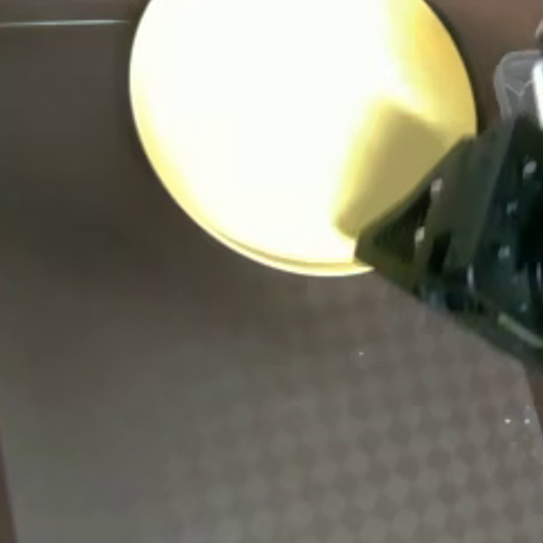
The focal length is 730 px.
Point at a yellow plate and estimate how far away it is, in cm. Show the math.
Position in the image: (299, 86)
Opposite edges: (135, 125), (474, 125)
Apparent span = 474 − 135 = 339 px
Real span ≈ 18.7 cm
Distance from the camera = focal length × real span ÷ apparent span = 730 × 18.7 ÷ 339 = 40.3 cm
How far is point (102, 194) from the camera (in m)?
0.357
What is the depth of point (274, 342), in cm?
36.7
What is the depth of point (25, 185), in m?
0.348
